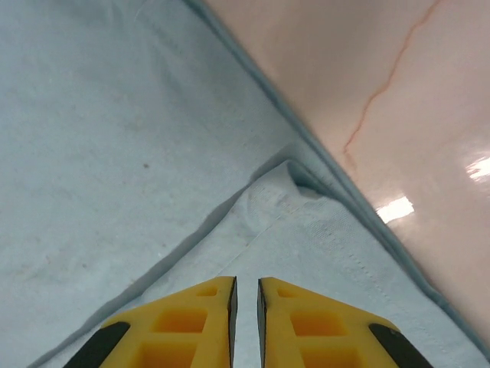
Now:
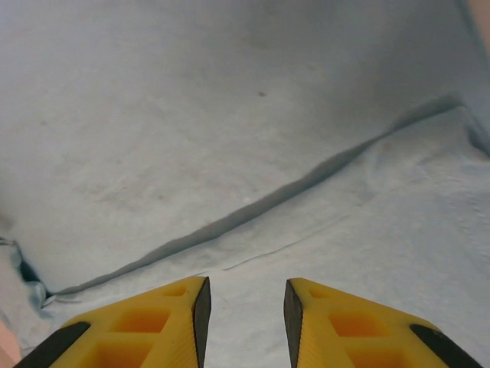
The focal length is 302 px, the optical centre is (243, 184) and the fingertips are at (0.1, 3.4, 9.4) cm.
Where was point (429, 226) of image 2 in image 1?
[304, 251]
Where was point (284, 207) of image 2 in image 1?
[187, 258]
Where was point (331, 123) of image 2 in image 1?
[206, 181]
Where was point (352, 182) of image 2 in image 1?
[234, 227]
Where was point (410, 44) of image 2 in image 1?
[241, 117]
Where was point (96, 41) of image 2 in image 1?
out of view
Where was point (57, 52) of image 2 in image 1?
out of view
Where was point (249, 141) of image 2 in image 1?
[148, 205]
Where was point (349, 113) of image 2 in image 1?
[217, 173]
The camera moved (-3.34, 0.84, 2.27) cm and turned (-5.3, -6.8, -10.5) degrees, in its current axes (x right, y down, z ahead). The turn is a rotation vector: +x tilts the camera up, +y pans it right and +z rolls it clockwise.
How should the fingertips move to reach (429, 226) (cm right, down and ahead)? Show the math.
Same point in image 1: (304, 251)
Lens distortion: small
With the camera's turn undone = (304, 251) rotated by (5.3, 6.8, 10.5) degrees = (330, 237)
Parallax in x = 330 - 429 = -99 px
Pixels from centre = 330 - 243 = 87 px
Depth = (focal length * move right - pixels from centre * move ahead) / parallax = (302 * (-3.34) - 87 * 2.27) / (-99) = (-1008.68 - 197.49) / (-99) = -1206.17 / (-99) = 12.2 cm
Right of the camera = (x - centre x) * depth / focal length = (429 - 243) * 12.2 / 302 = 7.5 cm
Down from the camera = (y - centre y) * depth / focal length = (226 - 184) * 12.2 / 302 = 1.7 cm
From the fingertips = (right, down, depth) - fingertips = (7.5, 1.7, 12.2) - (0.1, 3.4, 9.4) = (7.4, -1.7, 2.8) cm
Would closing now pinch that exact spot? no
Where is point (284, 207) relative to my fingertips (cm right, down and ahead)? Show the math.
Same point in image 1: (187, 258)
Lens distortion: small
With the camera's turn undone = (187, 258) rotated by (5.3, 6.8, 10.5) degrees = (214, 220)
Parallax in x = 214 - 284 = -70 px
Pixels from centre = 214 - 243 = -29 px
Depth = (focal length * move right - pixels from centre * move ahead) / parallax = (302 * (-3.34) - (-29) * 2.27) / (-70) = (-1008.68 - (-65.83)) / (-70) = -942.85 / (-70) = 13.5 cm
Right of the camera = (x - centre x) * depth / focal length = (284 - 243) * 13.5 / 302 = 1.8 cm
Down from the camera = (y - centre y) * depth / focal length = (207 - 184) * 13.5 / 302 = 1.0 cm
From the fingertips = (right, down, depth) - fingertips = (1.8, 1.0, 13.5) - (0.1, 3.4, 9.4) = (1.7, -2.4, 4.1) cm
Would closing now pinch that exact spot? no
